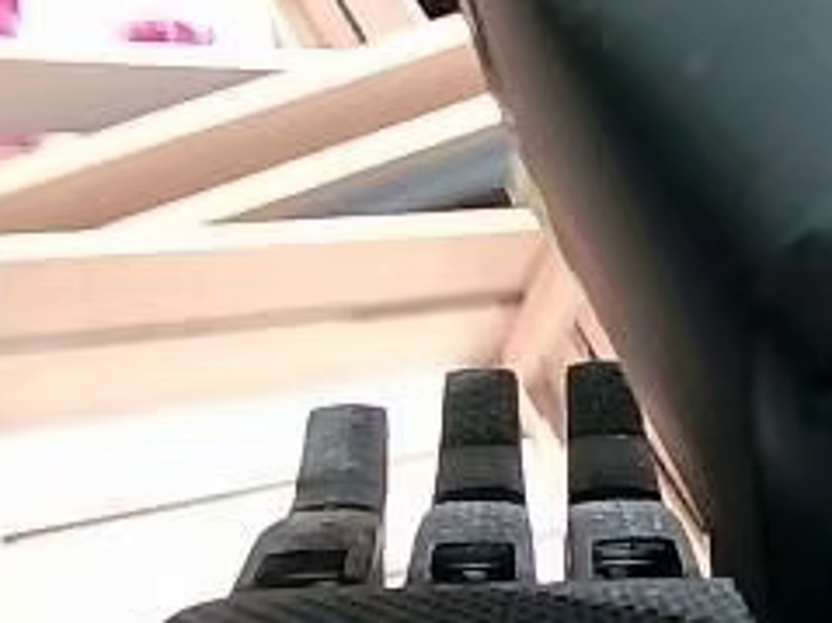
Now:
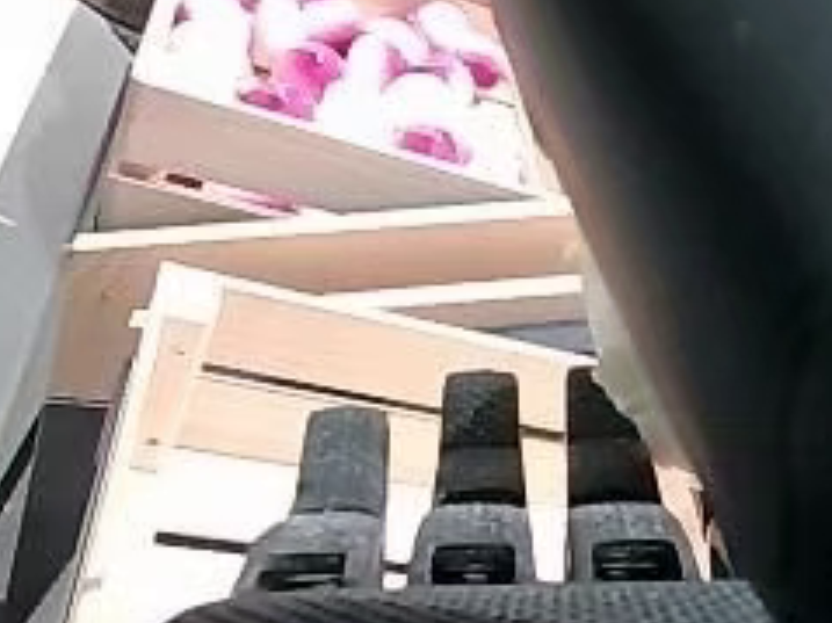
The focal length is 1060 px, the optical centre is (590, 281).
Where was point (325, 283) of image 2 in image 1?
[96, 214]
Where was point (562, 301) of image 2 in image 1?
[368, 170]
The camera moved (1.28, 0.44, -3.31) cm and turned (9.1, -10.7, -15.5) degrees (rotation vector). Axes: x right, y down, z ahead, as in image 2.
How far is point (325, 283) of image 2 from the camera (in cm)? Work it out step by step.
Match in image 1: (96, 214)
Lens distortion: small
With the camera's turn undone = (96, 214) rotated by (-9.1, 10.7, 15.5) degrees = (331, 285)
Shift in x = 331 - 325 = 6 px, too small to triangulate
Depth by eye ≈ 62.2 cm
